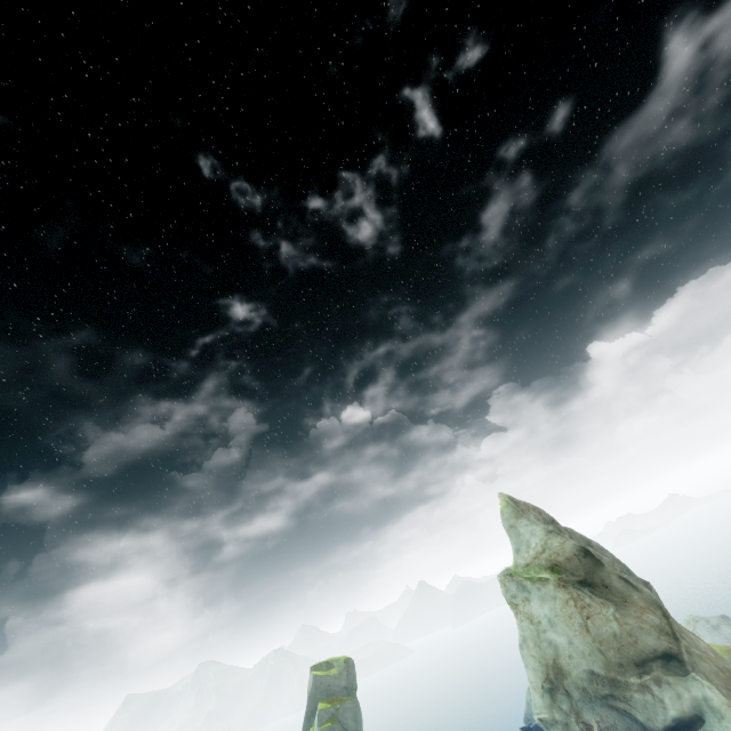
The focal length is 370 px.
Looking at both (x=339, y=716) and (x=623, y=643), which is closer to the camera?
(x=623, y=643)

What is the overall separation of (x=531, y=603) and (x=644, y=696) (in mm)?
8724

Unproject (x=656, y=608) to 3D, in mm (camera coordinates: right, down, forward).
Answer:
(23748, 19828, 29859)

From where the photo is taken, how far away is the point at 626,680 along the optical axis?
1079 inches

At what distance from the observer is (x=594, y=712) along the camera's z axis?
27922 millimetres

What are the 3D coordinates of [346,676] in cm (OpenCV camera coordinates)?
(-272, 4487, 5269)

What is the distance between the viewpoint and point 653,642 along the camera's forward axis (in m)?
28.1

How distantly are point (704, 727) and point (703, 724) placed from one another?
0.11 meters

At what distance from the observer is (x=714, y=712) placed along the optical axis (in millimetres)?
24375

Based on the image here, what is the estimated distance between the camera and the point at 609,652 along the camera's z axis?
2847 centimetres

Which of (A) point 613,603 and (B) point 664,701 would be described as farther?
(A) point 613,603

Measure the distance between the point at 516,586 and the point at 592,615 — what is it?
6122 millimetres

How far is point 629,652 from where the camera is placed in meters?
28.1

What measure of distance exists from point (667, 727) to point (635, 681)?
261cm

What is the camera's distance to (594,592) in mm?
31812

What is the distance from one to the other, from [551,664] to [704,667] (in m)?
10.3

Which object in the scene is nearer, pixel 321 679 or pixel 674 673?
pixel 674 673

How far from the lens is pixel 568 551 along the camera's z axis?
3375cm

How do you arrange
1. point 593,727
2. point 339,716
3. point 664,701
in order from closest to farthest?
point 664,701 < point 593,727 < point 339,716

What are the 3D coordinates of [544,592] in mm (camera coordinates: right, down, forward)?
(15971, 20257, 32656)

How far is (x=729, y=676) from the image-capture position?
26.1 m

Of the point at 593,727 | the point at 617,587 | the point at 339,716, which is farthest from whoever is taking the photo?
the point at 339,716

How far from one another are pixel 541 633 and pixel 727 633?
51.8 meters
